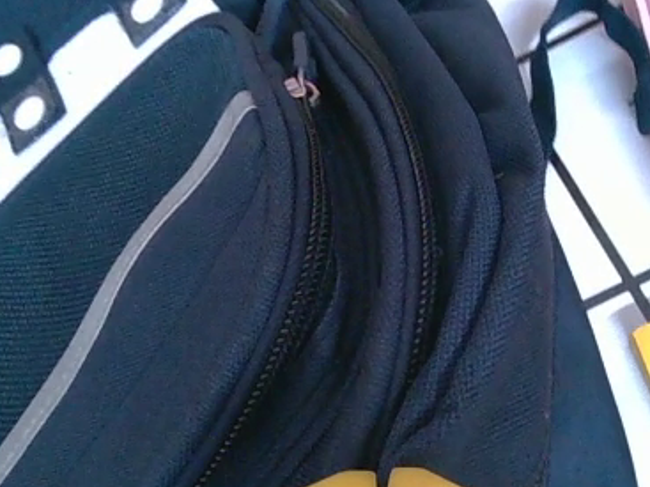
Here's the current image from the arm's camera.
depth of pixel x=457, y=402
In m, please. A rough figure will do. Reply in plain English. Pixel x=457, y=402 is at a depth of 0.12 meters.
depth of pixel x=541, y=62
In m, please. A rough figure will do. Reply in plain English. Pixel x=541, y=62 is at a depth of 0.27 meters.
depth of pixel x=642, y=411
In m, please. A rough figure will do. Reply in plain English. Pixel x=642, y=411 is at a depth of 0.22 meters.
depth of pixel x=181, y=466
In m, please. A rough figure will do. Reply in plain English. Pixel x=181, y=466 is at a depth of 0.13 meters.
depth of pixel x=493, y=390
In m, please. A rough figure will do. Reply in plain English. Pixel x=493, y=390 is at a depth of 0.13 meters.
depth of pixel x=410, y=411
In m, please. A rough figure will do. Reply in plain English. Pixel x=410, y=411 is at a depth of 0.12 meters.
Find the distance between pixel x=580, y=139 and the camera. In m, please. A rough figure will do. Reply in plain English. Pixel x=580, y=139 is at a depth of 0.26 meters.
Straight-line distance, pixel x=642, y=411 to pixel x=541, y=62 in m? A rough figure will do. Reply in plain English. The actual distance between pixel x=642, y=411 and pixel x=541, y=62 is close to 0.14 meters.
